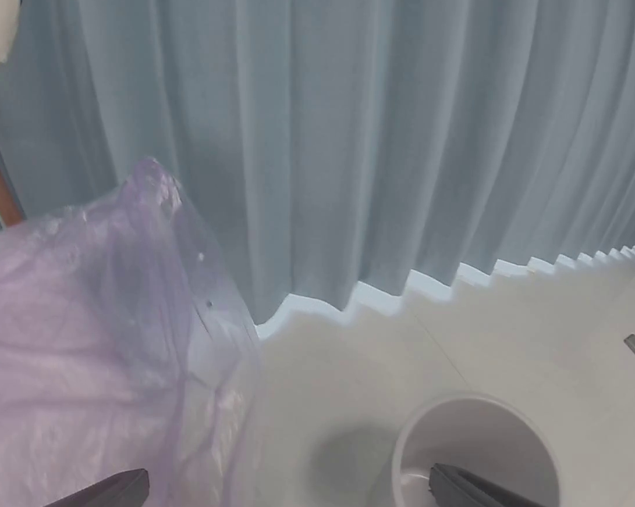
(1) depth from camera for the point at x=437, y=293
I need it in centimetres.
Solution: 86.9 cm
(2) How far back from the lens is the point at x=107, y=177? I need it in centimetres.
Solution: 41.7 cm
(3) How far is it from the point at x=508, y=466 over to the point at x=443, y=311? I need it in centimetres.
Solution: 51.6 cm
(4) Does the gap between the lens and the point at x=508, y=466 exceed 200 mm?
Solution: yes
